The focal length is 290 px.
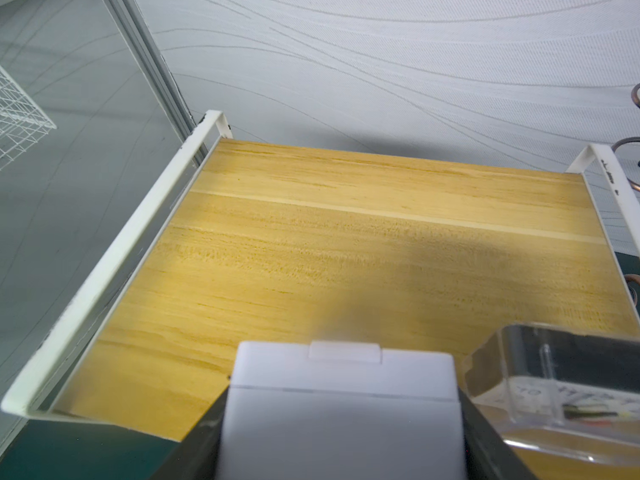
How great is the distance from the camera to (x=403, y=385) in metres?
0.072

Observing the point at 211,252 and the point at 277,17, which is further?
the point at 277,17

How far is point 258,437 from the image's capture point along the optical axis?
70mm

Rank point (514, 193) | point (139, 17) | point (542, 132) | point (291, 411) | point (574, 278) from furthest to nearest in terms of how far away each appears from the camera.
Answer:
point (139, 17) > point (542, 132) > point (514, 193) > point (574, 278) > point (291, 411)

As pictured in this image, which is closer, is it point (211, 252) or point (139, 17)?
point (211, 252)

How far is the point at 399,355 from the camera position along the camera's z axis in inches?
2.97

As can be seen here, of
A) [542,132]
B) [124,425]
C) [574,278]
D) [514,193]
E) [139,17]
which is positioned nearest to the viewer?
[124,425]

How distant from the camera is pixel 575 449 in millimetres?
114

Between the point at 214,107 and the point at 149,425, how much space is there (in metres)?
0.601

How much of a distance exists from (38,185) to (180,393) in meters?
0.478

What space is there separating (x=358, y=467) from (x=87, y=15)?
0.647 m

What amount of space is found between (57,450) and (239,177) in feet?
1.634

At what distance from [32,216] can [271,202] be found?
454 millimetres

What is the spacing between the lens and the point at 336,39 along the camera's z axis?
1.396 ft

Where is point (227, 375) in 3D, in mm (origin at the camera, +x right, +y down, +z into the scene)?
(-46, 64, 146)

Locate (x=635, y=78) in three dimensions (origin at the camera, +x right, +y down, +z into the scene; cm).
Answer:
(39.1, -18.6, 33.8)

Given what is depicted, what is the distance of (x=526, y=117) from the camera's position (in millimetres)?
418

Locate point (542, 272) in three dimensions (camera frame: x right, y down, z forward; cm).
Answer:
(13.2, 1.8, 16.4)

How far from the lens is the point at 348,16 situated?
0.398 metres

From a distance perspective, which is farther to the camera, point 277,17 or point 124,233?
point 277,17

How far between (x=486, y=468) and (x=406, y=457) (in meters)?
0.019

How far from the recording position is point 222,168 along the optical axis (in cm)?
22.6

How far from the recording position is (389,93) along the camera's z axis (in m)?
0.460
